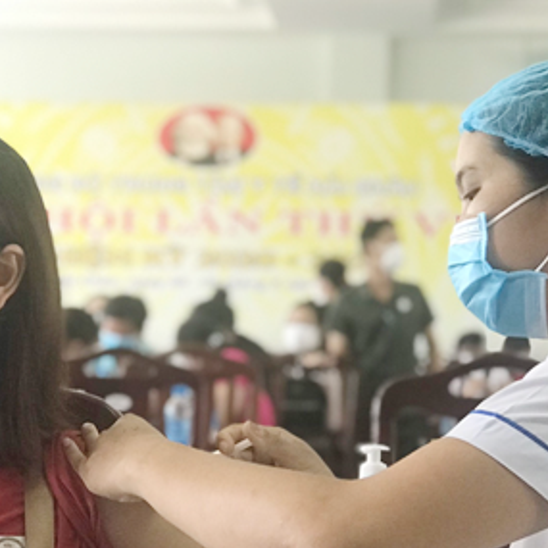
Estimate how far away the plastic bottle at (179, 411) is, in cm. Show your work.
Edges: (180, 384), (176, 442)
True size ≈ 20.1 cm
Size in pixels = √((180 - 176)² + (442 - 384)²) = 58 px
Focal length ≈ 1230 px
Distance = focal length · true size / size in pixels = 1230 · 20.1 / 58 = 426.3 cm
